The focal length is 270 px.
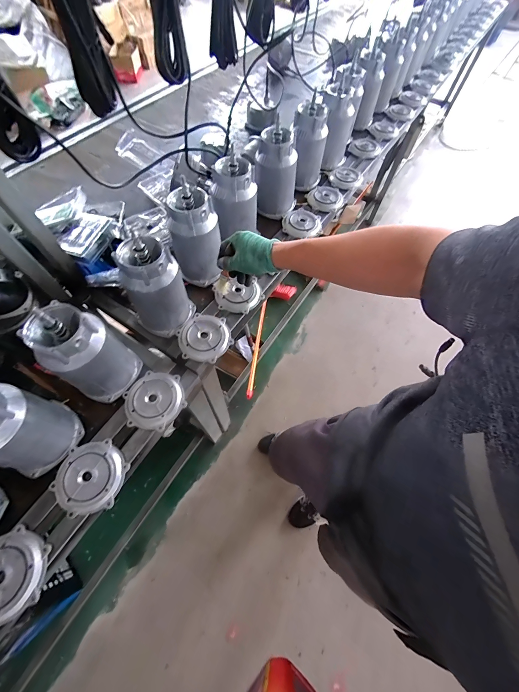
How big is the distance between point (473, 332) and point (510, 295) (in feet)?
0.137

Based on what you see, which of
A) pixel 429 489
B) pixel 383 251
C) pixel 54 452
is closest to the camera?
pixel 429 489

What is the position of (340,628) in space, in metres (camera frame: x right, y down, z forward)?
(0.314, 1.090, 1.046)

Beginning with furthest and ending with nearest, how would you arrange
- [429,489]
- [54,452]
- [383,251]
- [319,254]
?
[54,452] → [319,254] → [383,251] → [429,489]

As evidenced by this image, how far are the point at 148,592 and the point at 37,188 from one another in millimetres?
1564

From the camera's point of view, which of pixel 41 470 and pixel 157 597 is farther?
pixel 157 597

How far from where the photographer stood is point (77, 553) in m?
1.101

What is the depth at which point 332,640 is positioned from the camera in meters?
1.043

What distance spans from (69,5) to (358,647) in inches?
74.29

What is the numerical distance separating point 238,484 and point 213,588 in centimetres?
38.7

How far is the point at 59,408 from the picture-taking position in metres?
0.556

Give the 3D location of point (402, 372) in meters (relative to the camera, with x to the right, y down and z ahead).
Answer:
(0.649, 0.119, 1.225)

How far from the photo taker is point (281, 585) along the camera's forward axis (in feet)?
3.654

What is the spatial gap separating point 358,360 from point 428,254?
4.240 ft

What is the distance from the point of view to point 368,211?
207.9 cm

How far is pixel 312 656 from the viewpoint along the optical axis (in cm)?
105.4

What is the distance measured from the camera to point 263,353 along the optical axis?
1.403m

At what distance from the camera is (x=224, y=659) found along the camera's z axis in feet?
3.327

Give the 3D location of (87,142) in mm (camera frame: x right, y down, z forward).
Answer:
(-719, -851, 1133)

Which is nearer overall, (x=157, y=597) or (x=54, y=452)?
(x=54, y=452)

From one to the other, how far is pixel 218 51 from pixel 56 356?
86.6 centimetres

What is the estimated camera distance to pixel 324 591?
1089mm
